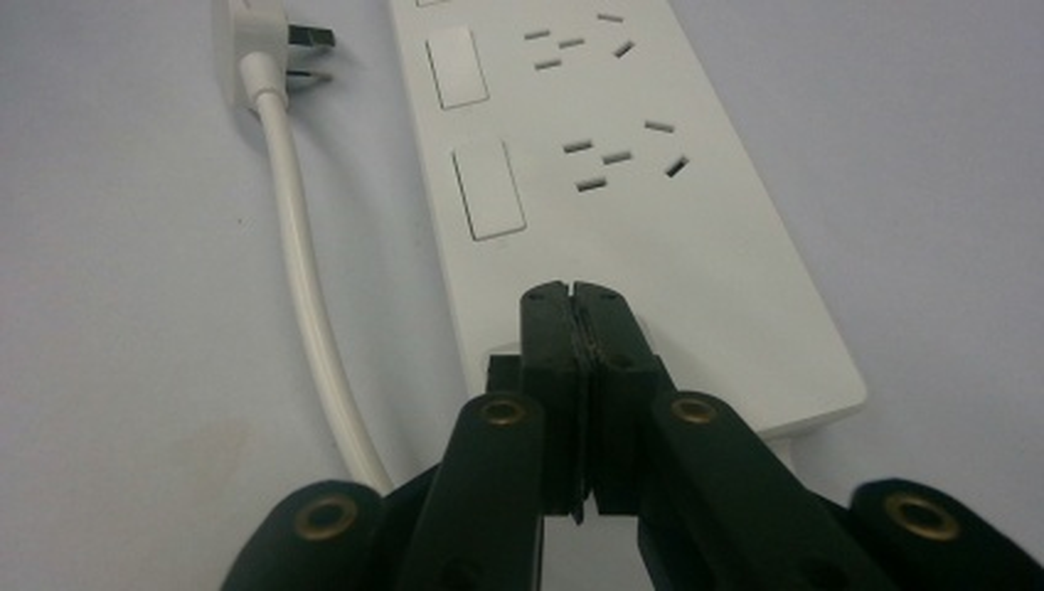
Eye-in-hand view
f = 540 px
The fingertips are 3.4 cm off the table.
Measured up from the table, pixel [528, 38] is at 2.3 cm.
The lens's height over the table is 13.9 cm.
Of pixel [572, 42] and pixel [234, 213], pixel [234, 213] is lower.
